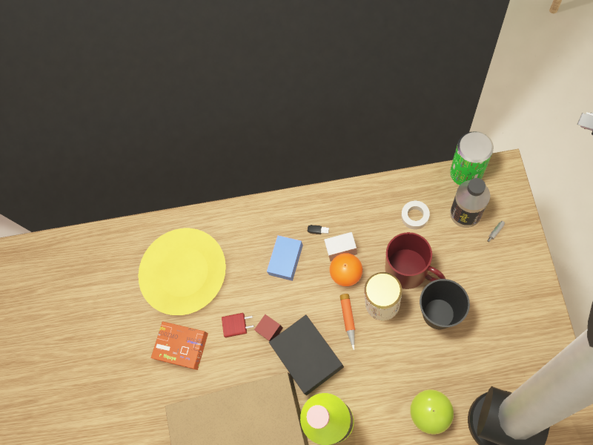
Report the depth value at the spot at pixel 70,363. Around 116 cm
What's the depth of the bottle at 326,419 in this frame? Around 77 cm
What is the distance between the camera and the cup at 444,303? Around 110 cm
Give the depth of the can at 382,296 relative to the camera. Around 100 cm
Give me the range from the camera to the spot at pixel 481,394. Around 102 cm
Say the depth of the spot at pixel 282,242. Around 116 cm
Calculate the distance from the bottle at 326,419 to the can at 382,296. Around 29 cm
